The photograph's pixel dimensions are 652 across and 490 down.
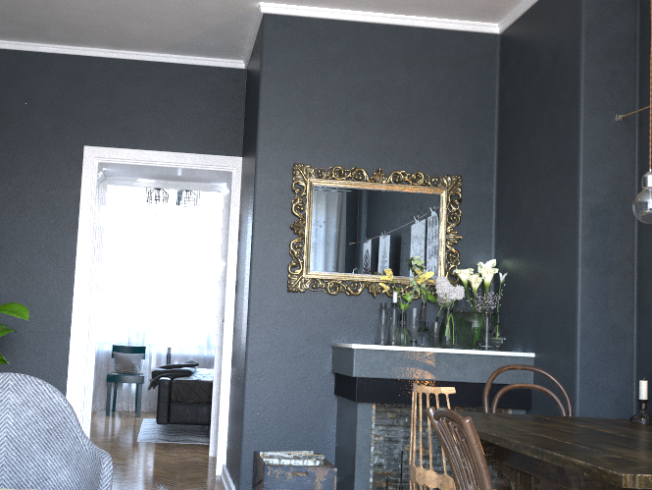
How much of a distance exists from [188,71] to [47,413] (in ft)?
12.6

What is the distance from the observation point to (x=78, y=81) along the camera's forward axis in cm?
619

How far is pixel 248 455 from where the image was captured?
198 inches

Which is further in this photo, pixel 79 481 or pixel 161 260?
pixel 161 260

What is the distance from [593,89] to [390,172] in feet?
4.43

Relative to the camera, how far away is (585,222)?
4.35m

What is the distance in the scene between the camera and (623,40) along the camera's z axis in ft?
14.7

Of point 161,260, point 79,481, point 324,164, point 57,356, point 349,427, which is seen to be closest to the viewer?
point 79,481

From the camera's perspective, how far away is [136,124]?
624 centimetres

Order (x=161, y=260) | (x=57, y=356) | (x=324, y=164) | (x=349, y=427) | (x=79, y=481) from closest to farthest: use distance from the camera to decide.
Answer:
1. (x=79, y=481)
2. (x=349, y=427)
3. (x=324, y=164)
4. (x=57, y=356)
5. (x=161, y=260)

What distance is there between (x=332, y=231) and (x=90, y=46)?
239cm

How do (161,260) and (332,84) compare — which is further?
(161,260)

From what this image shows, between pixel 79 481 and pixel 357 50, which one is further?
pixel 357 50

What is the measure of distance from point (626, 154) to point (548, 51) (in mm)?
779

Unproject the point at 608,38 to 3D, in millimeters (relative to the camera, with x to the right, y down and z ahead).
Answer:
(1407, -1030, 4473)

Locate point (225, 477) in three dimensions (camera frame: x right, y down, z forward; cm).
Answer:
(-66, 152, 565)

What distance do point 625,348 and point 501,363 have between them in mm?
661

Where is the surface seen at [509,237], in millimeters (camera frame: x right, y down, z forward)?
(1074, -46, 5210)

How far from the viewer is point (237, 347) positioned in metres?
5.68

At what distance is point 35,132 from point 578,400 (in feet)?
13.4

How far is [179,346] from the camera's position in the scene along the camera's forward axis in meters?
10.6

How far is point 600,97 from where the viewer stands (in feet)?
14.5

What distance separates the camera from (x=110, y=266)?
10543mm
